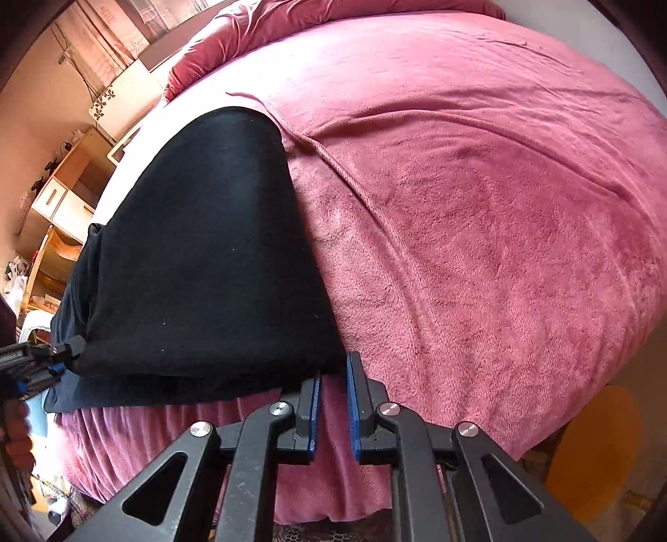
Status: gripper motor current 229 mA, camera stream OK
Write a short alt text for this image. Folded black clothing on a pink bed, seen from just behind a gripper.
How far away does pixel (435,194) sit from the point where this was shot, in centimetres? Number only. 12.5
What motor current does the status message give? 229 mA
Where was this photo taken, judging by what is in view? It looks like a bedroom, with a bed, a desk with drawers and a curtained window.
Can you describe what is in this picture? A black garment lies folded on a bed with a fuzzy pink cover, with a gripper's dark jaws at its near edge, another gripper at the left and some furniture in the background.
